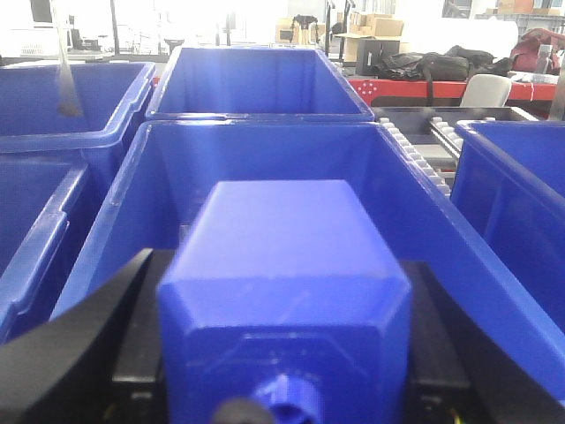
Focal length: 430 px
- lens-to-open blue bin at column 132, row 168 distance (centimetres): 49.1
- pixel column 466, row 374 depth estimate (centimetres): 7.3
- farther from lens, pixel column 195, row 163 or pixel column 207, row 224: pixel column 195, row 163
